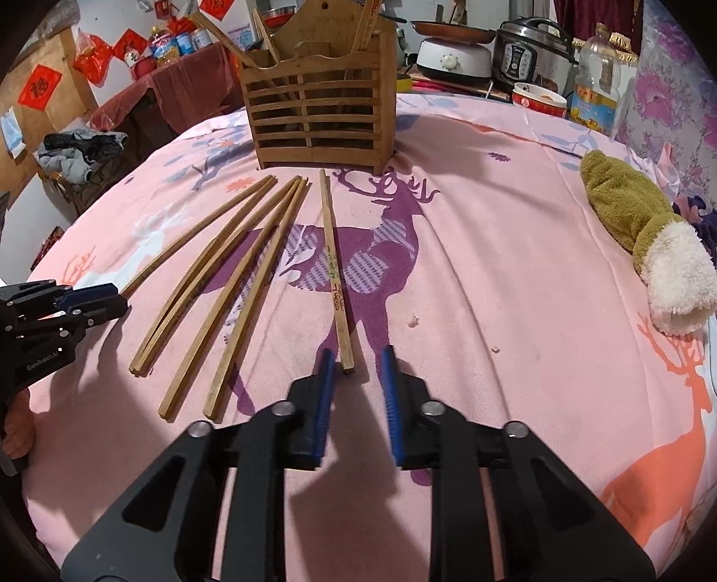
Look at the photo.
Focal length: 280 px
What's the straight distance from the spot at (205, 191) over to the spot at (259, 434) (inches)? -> 10.8
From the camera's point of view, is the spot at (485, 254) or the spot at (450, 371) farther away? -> spot at (485, 254)
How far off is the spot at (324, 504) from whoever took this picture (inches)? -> 3.3
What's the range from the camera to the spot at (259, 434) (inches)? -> 2.4
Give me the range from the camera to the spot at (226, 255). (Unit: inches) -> 7.2
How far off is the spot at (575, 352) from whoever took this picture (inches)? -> 4.4
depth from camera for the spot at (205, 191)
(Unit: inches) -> 9.9
